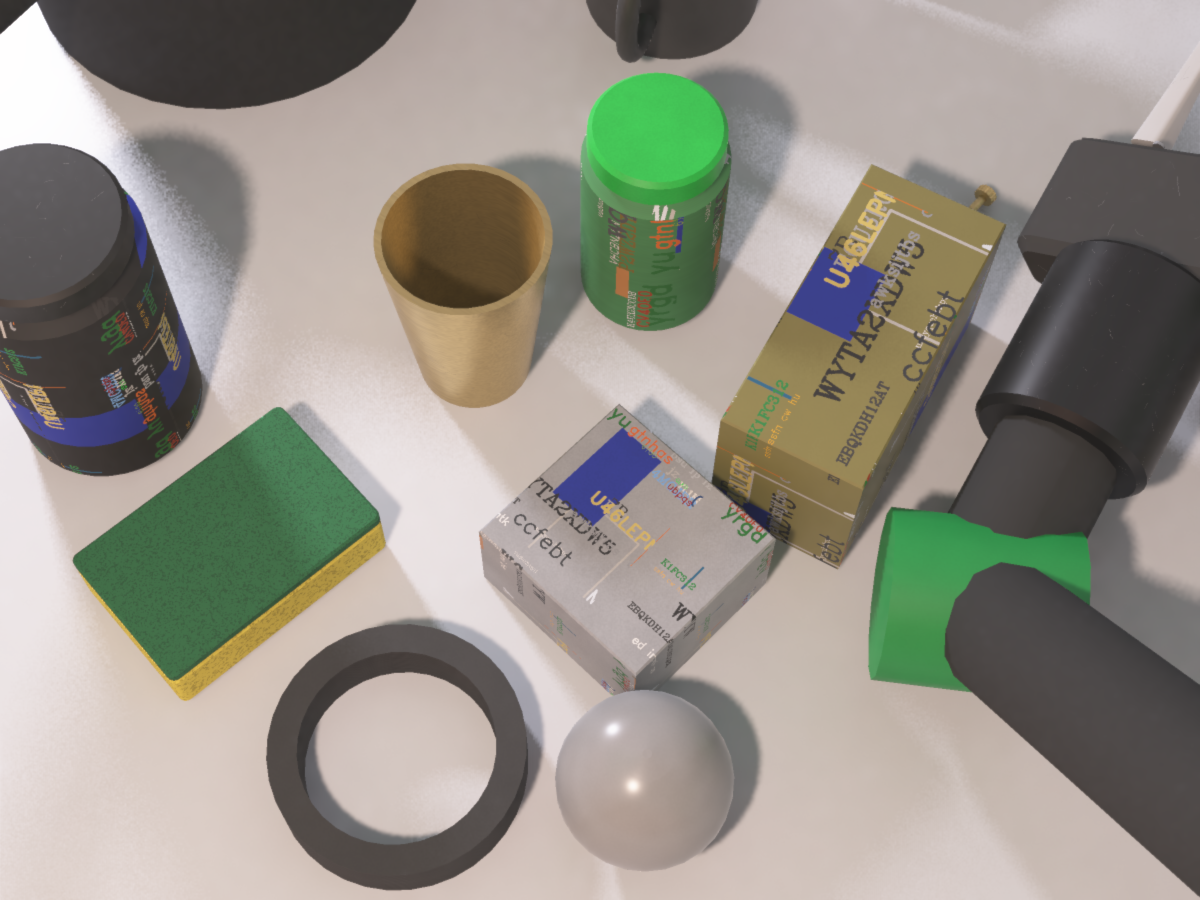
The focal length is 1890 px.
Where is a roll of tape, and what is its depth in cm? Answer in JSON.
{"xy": [368, 664], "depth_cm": 74.3}
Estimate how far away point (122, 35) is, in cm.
83.8
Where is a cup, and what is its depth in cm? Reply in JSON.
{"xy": [466, 263], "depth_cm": 80.0}
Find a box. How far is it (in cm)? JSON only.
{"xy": [853, 363], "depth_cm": 73.3}
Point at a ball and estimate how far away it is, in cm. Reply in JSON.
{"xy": [644, 780], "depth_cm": 67.3}
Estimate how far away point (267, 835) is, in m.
0.73
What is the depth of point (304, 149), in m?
0.87
